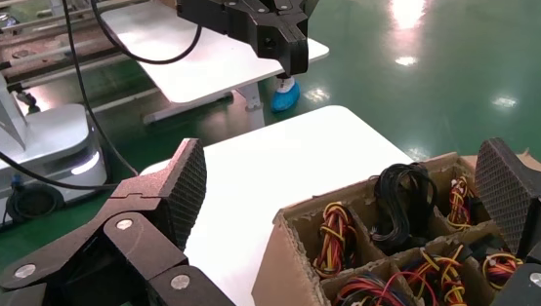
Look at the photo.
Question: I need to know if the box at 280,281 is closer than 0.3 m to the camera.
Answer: No

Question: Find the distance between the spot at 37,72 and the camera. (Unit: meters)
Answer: 1.978 m

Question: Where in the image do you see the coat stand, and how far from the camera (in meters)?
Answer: Coat stand not visible

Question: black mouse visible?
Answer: No

